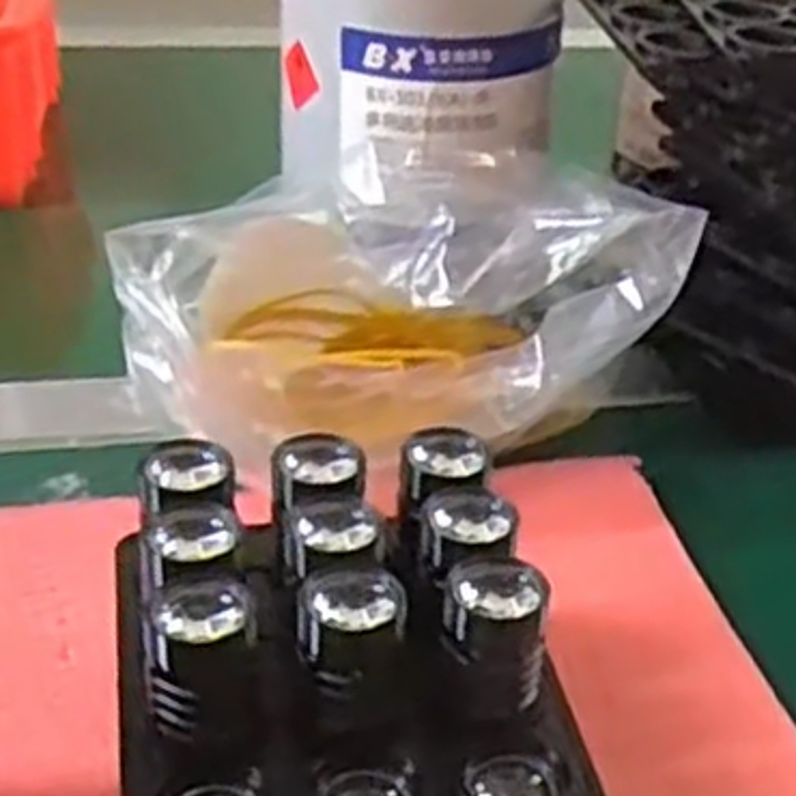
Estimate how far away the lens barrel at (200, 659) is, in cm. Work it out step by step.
Opposite edges: (200, 580), (200, 740)
True span ≈ 3.4 cm
Span in pixels = 740 - 580 = 160 px
Focal length ≈ 1330 px
Depth = focal length × true span / span in pixels = 1330 × 3.4 / 160 = 28.3 cm
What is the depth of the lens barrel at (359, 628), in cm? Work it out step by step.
Opposite edges: (363, 567), (363, 708)
True span ≈ 3.1 cm
Span in pixels = 708 - 567 = 141 px
Depth = focal length × true span / span in pixels = 1330 × 3.1 / 141 = 29.2 cm
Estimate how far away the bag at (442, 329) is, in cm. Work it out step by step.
Opposite edges: (112, 284), (705, 227)
True span ≈ 19.4 cm
Span in pixels = √((705 - 112)² + (284 - 227)²) = 596 px
Depth = focal length × true span / span in pixels = 1330 × 19.4 / 596 = 43.3 cm
